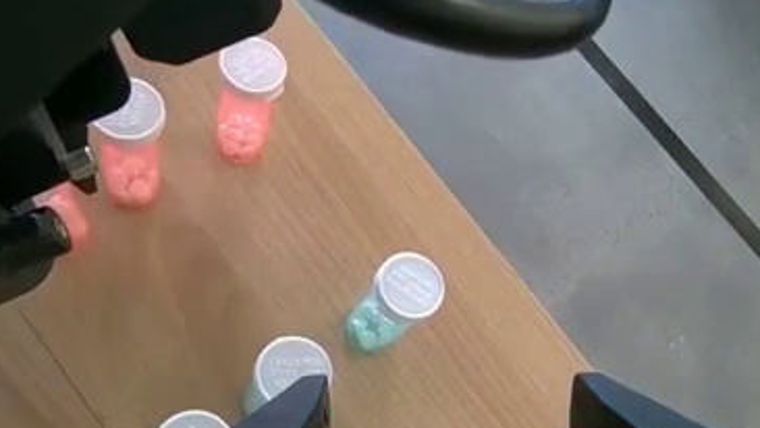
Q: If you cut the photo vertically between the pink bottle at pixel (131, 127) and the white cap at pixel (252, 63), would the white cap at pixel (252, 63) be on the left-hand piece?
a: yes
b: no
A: b
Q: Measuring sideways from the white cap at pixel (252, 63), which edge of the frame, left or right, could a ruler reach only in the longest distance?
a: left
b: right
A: b
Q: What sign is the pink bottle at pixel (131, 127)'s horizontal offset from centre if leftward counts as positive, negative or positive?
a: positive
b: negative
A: a
